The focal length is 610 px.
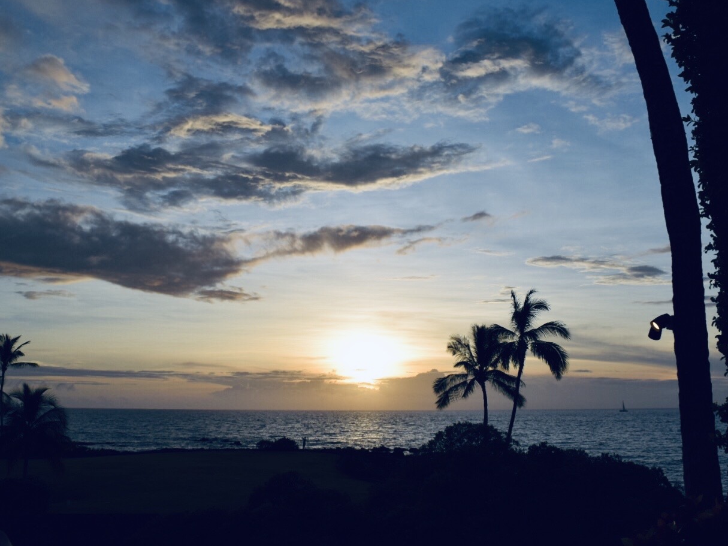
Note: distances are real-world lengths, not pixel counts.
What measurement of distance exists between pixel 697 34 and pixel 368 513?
14517 mm

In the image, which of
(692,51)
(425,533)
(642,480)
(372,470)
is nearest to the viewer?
(692,51)

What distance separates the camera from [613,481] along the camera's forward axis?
1773cm

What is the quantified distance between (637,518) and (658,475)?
14.6 feet

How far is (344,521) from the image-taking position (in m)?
17.1

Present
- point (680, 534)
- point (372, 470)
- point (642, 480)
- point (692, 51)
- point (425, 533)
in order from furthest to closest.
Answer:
1. point (372, 470)
2. point (642, 480)
3. point (425, 533)
4. point (692, 51)
5. point (680, 534)

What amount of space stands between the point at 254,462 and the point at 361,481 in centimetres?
1066

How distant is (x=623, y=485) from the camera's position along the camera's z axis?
1786cm

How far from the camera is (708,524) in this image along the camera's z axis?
6846mm

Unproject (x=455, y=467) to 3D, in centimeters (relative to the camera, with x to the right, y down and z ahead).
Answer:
(272, 575, 1821)

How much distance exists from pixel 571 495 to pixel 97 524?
47.1 ft

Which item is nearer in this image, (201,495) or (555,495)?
(555,495)

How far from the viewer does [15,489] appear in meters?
25.9

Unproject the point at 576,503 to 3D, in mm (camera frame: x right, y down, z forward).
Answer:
(5607, 6076, 16285)

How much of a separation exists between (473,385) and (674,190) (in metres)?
37.3

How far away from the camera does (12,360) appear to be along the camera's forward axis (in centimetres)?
5182

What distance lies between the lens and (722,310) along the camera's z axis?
7.72m

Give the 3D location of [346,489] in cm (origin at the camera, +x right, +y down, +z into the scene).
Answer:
(-87, 1034, 2939)

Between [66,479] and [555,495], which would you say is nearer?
[555,495]

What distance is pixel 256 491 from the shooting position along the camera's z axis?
21441mm

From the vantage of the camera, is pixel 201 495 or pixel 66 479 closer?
pixel 201 495

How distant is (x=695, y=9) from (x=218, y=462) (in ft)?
134

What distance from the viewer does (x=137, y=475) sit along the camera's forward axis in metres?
39.7
